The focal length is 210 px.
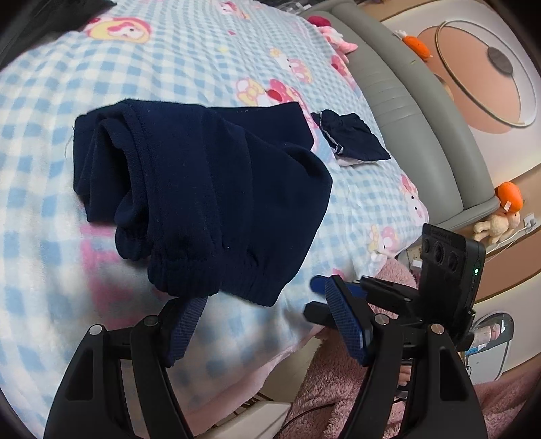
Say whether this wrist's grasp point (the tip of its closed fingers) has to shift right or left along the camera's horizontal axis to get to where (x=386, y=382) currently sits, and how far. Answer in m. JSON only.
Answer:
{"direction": "right", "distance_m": 0.037}

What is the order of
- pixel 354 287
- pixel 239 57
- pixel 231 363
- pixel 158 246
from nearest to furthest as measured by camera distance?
pixel 158 246, pixel 231 363, pixel 354 287, pixel 239 57

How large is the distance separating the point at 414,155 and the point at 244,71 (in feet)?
2.529

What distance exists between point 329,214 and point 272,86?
0.875ft

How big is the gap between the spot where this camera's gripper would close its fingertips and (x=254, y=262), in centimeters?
2.2

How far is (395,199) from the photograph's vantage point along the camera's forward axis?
1.464ft

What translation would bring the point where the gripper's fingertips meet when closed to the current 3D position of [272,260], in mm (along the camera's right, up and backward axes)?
(6, 7, -25)

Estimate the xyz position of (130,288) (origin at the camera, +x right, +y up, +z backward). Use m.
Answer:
(-0.075, -0.036, -0.095)

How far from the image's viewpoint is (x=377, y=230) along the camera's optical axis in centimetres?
37.6

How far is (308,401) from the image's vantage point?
0.221 metres

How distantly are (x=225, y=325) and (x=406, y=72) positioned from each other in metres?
1.196

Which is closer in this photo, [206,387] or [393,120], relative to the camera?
[206,387]

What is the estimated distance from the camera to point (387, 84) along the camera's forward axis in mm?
684

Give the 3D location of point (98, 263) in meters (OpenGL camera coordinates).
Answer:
(-0.089, -0.021, -0.084)

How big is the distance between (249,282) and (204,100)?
0.193 meters

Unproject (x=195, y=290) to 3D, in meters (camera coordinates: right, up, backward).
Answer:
(-0.033, -0.031, -0.092)

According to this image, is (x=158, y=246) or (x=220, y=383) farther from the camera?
(x=220, y=383)

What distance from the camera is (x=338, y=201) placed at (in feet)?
0.985

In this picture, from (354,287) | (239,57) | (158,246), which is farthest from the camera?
(239,57)

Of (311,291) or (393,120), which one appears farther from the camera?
(393,120)

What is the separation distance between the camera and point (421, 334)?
0.209 feet

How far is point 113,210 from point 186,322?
7.2cm

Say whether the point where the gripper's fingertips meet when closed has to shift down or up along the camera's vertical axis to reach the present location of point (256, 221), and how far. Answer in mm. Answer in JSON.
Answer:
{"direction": "up", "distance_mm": 37}

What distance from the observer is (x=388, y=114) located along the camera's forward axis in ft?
2.288

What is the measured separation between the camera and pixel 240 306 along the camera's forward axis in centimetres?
14.9

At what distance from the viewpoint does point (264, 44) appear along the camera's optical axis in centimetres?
43.2

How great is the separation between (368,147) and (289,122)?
26.9 cm
